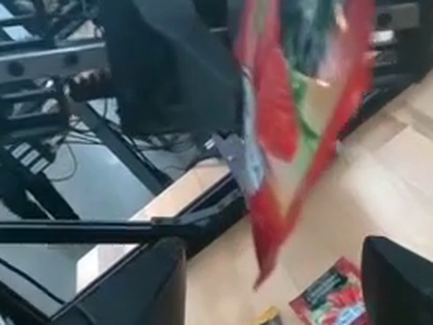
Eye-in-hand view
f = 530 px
distance camera to the surface at (430, 238):
434 mm
the surface at (333, 250) / the sachet seen at (297, 64) distance:
435 mm
the surface at (112, 20)–the surface at (408, 55) distance:
123 mm
Euclidean distance the surface at (331, 246) to the surface at (369, 212):
49 mm
Euclidean distance the surface at (245, 289) to the surface at (430, 238):
192 mm
